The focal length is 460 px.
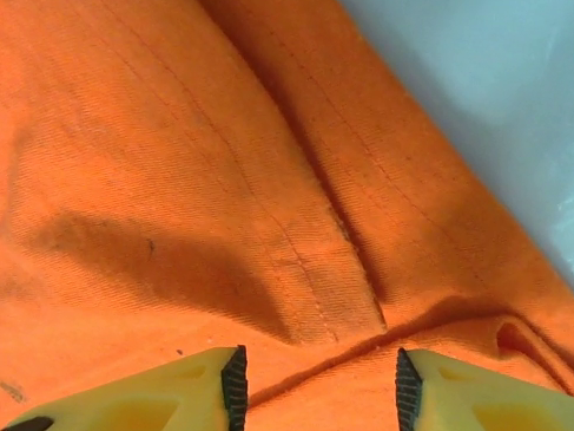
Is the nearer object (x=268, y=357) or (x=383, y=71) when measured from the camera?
(x=383, y=71)

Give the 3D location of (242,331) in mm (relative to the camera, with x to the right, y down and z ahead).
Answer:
(-12, 31, 124)

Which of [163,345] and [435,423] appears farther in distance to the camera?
[163,345]

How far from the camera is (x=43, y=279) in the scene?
0.136 meters

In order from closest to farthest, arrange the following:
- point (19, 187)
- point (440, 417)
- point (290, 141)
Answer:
point (440, 417)
point (290, 141)
point (19, 187)

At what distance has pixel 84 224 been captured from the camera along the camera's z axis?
0.405 feet

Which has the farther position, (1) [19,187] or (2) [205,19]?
(1) [19,187]

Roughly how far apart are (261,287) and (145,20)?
0.215 feet

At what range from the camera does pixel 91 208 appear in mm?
120

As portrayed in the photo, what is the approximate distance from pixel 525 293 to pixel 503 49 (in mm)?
53

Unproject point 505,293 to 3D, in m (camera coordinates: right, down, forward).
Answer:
(0.048, 0.017, 0.098)

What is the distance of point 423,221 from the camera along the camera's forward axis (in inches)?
3.74

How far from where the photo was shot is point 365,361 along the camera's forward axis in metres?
0.122

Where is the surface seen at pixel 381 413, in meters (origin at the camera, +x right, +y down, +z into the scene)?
(0.028, 0.058, 0.135)

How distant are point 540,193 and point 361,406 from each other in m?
0.084

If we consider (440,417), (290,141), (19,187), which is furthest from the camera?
(19,187)

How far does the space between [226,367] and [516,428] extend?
48 mm

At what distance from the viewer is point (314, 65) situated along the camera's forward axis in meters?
0.083

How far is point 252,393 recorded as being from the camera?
14.9 centimetres

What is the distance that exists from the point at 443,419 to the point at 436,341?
4.7 centimetres

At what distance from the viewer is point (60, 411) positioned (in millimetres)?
68

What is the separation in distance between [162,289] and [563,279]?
0.092 metres

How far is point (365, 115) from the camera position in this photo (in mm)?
86
